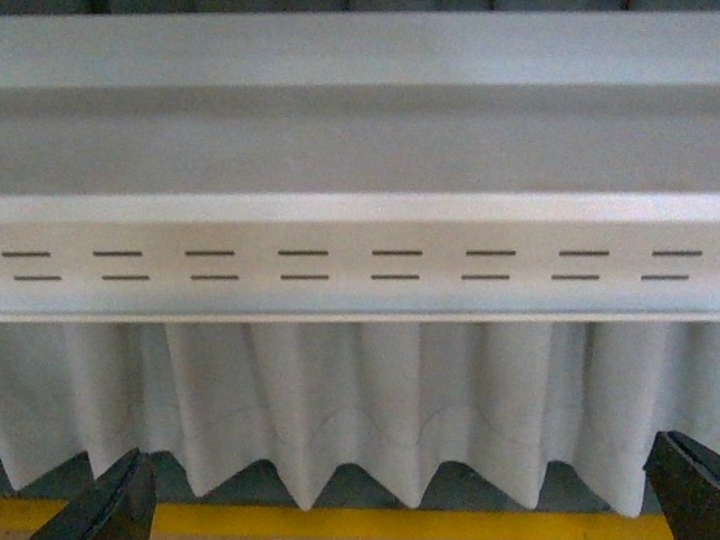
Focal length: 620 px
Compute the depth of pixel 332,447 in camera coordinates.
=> 79.0 centimeters
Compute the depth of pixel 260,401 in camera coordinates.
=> 77.9 centimeters
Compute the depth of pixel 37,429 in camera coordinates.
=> 73.9 centimeters
